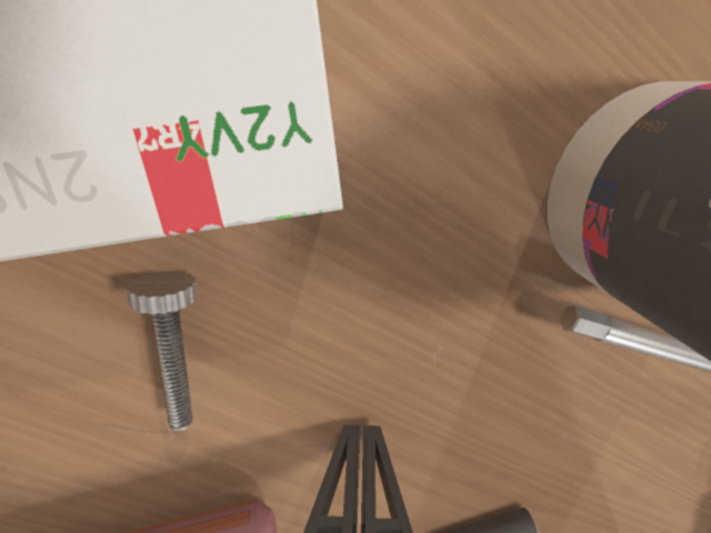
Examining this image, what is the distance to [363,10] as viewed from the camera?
93 mm

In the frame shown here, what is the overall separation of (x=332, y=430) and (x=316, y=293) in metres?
0.04

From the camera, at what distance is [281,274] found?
0.11 metres

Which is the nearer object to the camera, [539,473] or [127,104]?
[127,104]

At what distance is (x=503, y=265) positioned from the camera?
0.12 metres

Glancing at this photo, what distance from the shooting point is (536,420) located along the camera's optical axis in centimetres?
14.4

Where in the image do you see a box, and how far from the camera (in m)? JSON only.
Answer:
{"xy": [159, 119], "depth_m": 0.074}

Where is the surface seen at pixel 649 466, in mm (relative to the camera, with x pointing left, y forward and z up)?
(-103, 160, -70)

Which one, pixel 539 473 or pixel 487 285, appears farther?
pixel 539 473

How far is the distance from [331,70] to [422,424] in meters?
0.10

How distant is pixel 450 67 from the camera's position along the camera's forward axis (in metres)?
0.10

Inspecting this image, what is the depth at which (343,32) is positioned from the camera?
0.09 metres

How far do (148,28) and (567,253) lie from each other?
0.10 meters

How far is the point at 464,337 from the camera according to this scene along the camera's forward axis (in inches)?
5.03

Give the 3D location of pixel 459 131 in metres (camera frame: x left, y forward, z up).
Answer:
(-0.024, 0.106, 0.031)

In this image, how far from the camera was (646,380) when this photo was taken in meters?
0.14

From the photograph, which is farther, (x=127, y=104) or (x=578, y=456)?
(x=578, y=456)

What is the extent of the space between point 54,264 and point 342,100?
0.07m

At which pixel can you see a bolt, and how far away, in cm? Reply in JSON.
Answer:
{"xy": [168, 332], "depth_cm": 10.4}
